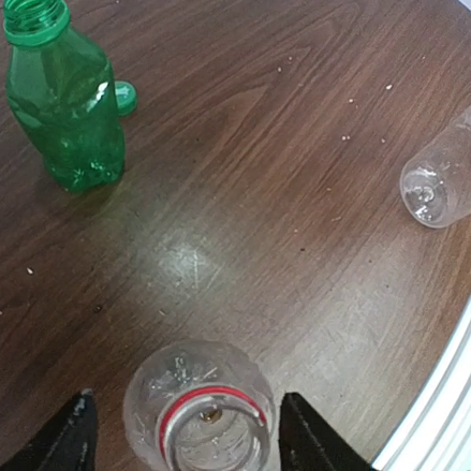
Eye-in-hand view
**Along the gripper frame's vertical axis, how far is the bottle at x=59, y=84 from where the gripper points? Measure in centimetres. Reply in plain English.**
Go 8.3 centimetres up.

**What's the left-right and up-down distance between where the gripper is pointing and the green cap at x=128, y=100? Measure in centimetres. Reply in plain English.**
Jog 5.0 centimetres to the left and 6.3 centimetres up.

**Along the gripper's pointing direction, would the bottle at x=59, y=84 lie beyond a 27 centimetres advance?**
no

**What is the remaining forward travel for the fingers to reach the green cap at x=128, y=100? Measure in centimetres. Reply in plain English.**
Close to 23.5 centimetres.

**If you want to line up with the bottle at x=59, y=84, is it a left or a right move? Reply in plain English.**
The answer is left.

